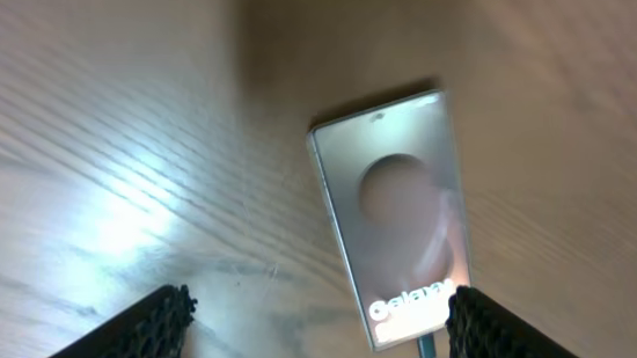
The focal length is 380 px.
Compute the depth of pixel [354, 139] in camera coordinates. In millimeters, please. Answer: 203 millimeters.
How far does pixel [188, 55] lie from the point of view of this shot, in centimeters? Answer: 18.1 centimeters.
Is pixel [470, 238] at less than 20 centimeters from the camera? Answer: No.
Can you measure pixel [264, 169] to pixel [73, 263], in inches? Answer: 4.4 inches.
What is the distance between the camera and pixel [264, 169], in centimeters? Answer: 20.6 centimeters.
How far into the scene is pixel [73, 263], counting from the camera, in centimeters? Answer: 19.9 centimeters.
